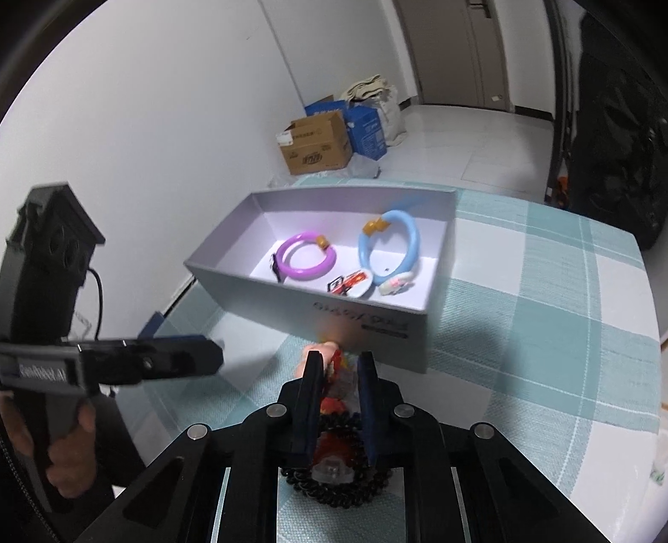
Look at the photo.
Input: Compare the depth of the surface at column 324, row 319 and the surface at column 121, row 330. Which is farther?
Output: The surface at column 121, row 330
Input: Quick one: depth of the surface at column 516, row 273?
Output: Roughly 16.1 cm
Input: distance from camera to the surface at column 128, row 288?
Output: Roughly 72.3 cm
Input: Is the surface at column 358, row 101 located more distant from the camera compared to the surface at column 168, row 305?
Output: Yes
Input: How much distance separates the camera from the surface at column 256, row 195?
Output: Roughly 23.2 cm
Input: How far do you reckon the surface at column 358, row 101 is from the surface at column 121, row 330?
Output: Roughly 149.5 cm
